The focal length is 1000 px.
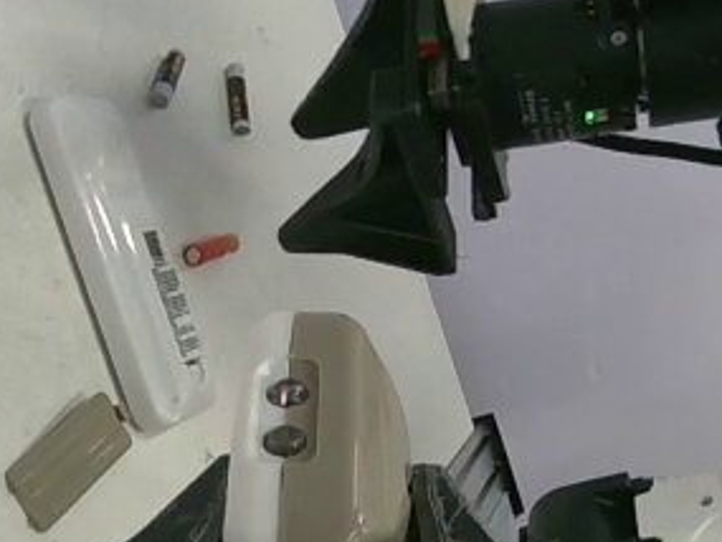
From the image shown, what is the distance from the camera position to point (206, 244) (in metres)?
0.473

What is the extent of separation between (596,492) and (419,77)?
27.9 cm

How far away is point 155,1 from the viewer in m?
0.512

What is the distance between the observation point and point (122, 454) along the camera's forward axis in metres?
0.357

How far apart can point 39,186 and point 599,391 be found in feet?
1.855

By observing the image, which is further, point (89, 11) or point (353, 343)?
point (89, 11)

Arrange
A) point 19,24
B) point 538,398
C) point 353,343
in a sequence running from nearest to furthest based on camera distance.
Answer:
point 353,343, point 19,24, point 538,398

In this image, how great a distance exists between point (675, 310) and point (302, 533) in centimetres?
73.8

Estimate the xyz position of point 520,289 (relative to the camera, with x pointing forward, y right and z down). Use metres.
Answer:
(0.831, 0.133, 0.017)

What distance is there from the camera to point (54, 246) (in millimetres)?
370

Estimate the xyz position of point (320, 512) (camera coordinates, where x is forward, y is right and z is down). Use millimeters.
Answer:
(106, -4, 26)

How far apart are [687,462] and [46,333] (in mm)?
613

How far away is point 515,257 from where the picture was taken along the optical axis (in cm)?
82.8

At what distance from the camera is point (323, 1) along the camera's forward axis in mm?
781

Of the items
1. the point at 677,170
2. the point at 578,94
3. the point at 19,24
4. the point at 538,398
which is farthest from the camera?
the point at 538,398

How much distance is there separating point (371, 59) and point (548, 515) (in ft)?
0.865

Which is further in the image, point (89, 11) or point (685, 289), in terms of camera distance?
point (685, 289)

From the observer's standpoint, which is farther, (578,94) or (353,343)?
(578,94)

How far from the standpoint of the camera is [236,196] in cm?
53.1

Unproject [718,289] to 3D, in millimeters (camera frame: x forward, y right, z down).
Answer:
(784, 282, 16)

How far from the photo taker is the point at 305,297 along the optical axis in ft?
1.883

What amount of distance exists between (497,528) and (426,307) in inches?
7.58

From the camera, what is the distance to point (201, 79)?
535mm
